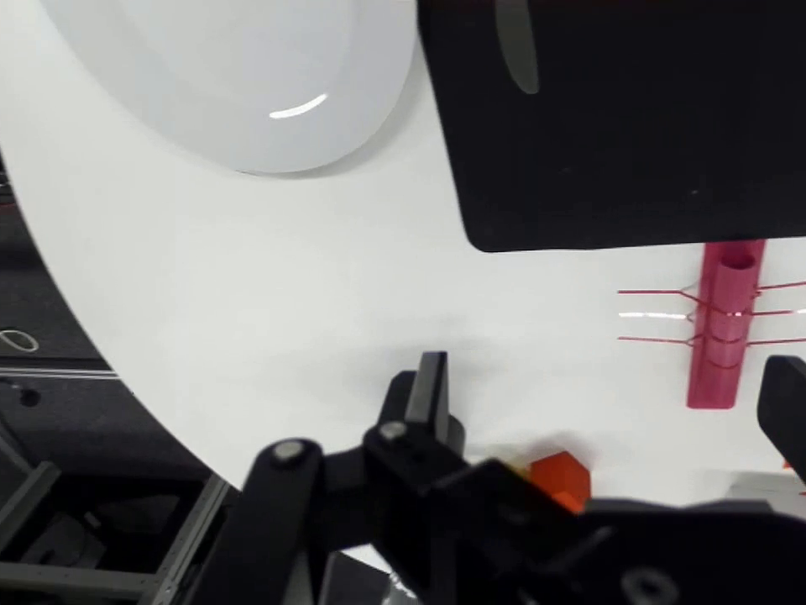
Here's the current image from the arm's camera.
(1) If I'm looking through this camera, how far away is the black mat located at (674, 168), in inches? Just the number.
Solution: 15.8
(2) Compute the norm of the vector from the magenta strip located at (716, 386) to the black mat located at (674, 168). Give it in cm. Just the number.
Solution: 20.7
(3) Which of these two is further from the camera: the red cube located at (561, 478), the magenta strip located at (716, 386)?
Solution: red cube
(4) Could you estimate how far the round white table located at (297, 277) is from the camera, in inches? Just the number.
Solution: 20.4
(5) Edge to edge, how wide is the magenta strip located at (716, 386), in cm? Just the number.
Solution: 4.1
